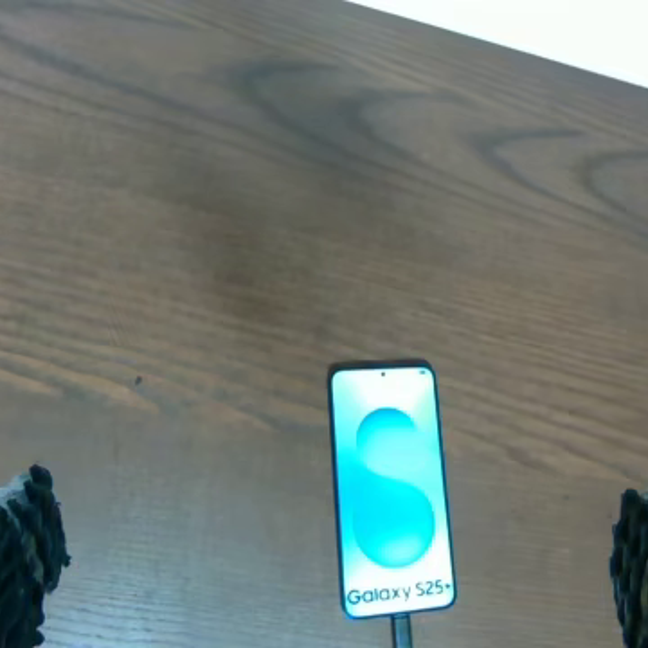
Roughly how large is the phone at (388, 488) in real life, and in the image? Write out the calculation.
Physical span ≈ 16.0 cm
Edges: (377, 363), (400, 612)
Span in pixels = √((400 − 377)² + (612 − 363)²) = 250 px
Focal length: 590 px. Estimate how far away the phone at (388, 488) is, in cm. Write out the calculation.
Depth = focal length × physical span / span in pixels = 590 × 16.0 / 250 = 37.8 cm
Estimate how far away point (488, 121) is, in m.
0.48
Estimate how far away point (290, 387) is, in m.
0.39
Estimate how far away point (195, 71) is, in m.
0.43
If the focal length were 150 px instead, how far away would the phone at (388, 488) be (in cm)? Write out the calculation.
Depth = focal length × physical span / span in pixels = 150 × 16.0 / 250 = 9.6 cm
